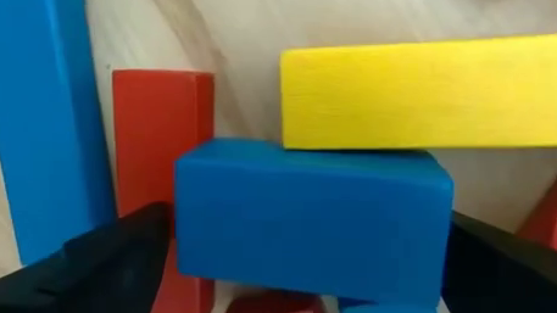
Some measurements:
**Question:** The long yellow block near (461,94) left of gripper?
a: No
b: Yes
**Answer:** a

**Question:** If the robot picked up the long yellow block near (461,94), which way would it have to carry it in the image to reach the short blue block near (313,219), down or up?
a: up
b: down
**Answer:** b

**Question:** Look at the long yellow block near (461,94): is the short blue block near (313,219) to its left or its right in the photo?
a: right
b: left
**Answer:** b

